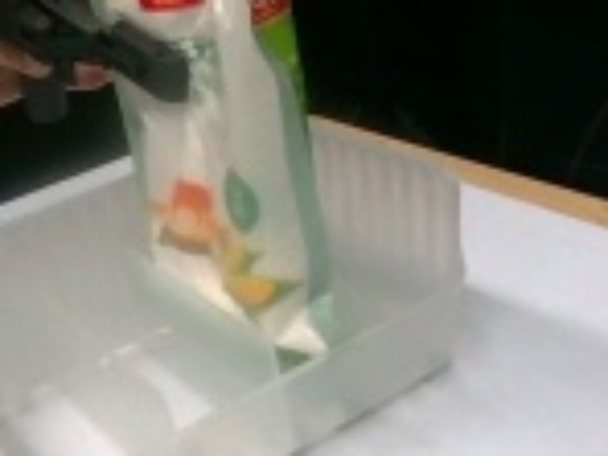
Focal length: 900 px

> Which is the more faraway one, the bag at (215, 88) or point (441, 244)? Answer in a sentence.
In terms of distance to the camera, between the bag at (215, 88) and point (441, 244) the larger belongs to point (441, 244).
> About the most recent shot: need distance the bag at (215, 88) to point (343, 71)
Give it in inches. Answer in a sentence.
Measured point to point, the bag at (215, 88) and point (343, 71) are 53.9 inches apart.
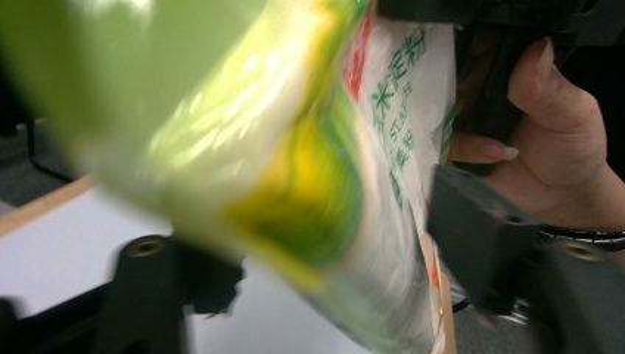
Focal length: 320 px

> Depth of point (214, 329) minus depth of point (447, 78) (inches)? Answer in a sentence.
The depth gap between point (447, 78) and the farther point (214, 329) is 7.2 inches.
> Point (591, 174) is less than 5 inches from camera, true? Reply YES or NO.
NO
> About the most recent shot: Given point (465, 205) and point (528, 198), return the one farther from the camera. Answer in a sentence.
In terms of distance to the camera, between point (465, 205) and point (528, 198) the larger belongs to point (528, 198).
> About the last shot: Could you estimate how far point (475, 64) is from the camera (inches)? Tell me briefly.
The range from the camera to point (475, 64) is 6.1 inches.
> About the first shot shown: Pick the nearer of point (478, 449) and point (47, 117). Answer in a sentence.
Comparing point (478, 449) with point (47, 117), the nearer to the camera is point (478, 449).
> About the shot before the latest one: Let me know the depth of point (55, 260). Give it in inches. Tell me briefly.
Looking through the camera, point (55, 260) is about 16.9 inches away.
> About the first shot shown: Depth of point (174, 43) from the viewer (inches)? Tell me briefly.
The distance from the camera to point (174, 43) is 14.4 inches.
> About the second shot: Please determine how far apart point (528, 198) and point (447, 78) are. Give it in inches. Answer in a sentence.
A straight line from point (528, 198) to point (447, 78) would be 4.2 inches long.
